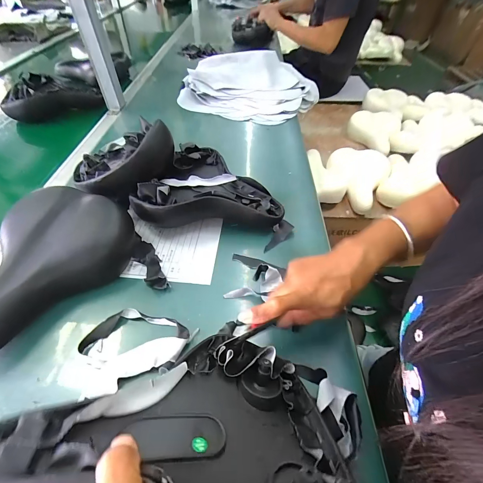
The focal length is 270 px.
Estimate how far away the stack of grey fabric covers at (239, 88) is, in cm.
80.5
